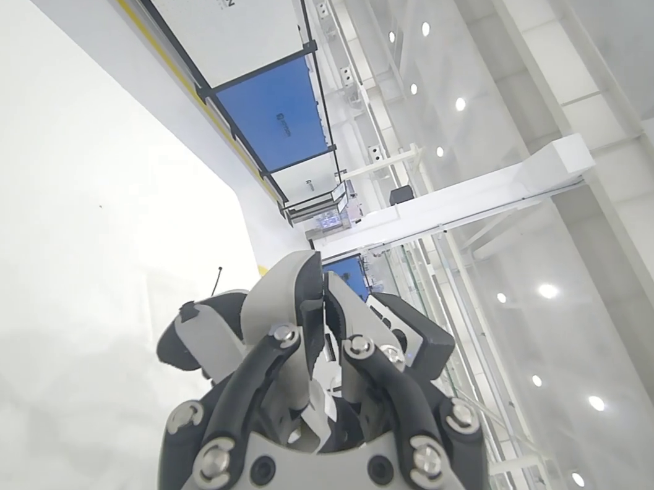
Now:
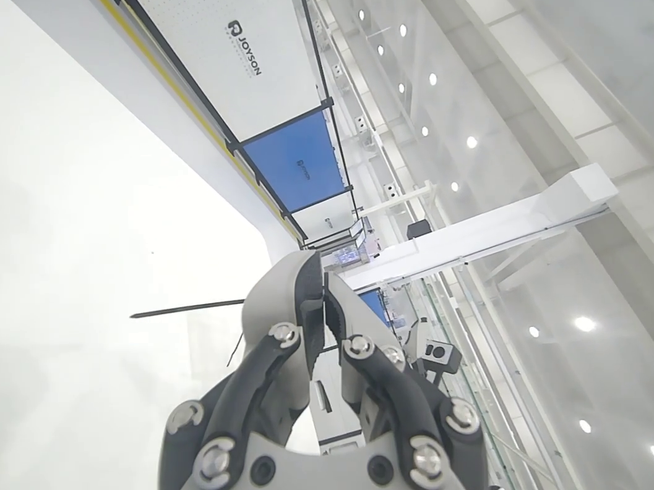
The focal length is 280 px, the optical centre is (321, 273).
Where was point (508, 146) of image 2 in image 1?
[496, 109]
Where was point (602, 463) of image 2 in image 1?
[551, 415]
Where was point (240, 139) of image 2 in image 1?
[212, 84]
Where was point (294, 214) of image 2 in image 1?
[274, 174]
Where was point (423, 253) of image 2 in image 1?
[404, 219]
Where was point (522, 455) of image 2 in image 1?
[480, 405]
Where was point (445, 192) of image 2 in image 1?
[430, 157]
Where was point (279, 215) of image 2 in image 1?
[257, 175]
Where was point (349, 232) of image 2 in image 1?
[331, 195]
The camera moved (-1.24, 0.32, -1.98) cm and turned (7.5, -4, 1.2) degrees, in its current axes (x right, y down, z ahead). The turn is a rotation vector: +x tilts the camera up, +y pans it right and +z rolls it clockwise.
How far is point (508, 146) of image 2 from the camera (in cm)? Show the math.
In image 1: (496, 109)
Lens distortion: small
Without the rotation = (496, 109) rotated by (-7.5, 4, -1.2) degrees = (508, 145)
Shift in y = 145 − 146 = -1 px, too small to triangulate
Depth by eye ≈ 324.9 cm
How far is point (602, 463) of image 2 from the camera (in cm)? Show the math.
In image 1: (551, 415)
Lens distortion: too large to triangulate
Depth by eye ≈ 310.1 cm
